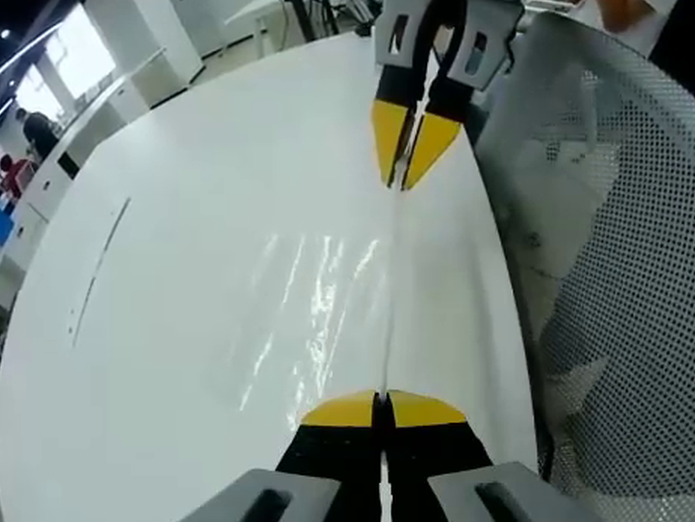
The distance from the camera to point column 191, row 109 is sixty-five centimetres.
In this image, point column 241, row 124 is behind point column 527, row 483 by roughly forty-four centimetres.
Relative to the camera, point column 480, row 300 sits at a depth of twenty-two centimetres.
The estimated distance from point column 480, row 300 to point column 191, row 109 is seventy-five centimetres.
